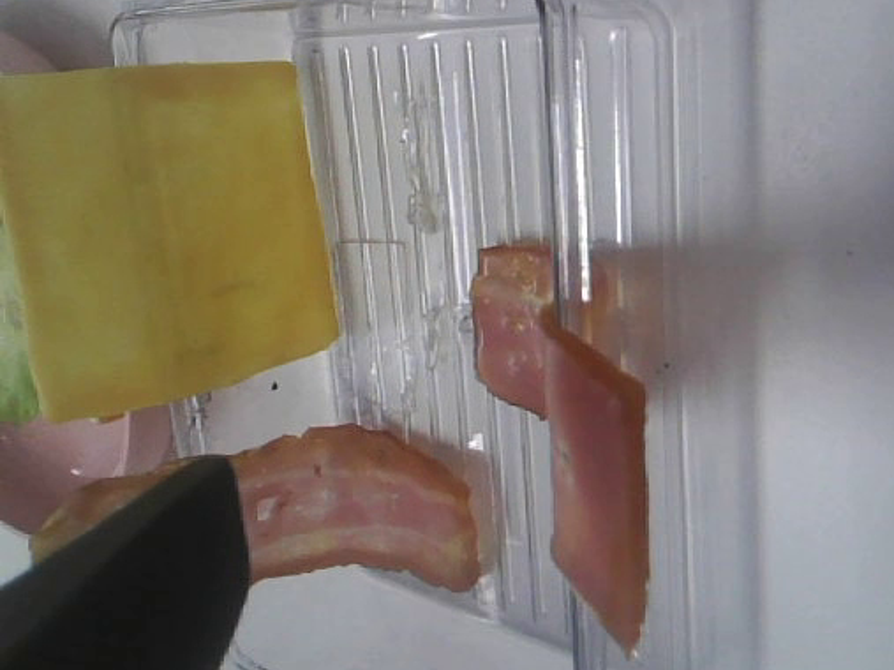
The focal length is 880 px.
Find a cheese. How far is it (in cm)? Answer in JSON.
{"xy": [163, 215], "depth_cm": 22.7}
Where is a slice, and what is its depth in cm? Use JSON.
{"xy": [339, 494], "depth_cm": 27.1}
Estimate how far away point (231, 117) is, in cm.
24.0
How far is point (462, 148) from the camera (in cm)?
23.8
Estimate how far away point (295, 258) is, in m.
0.257
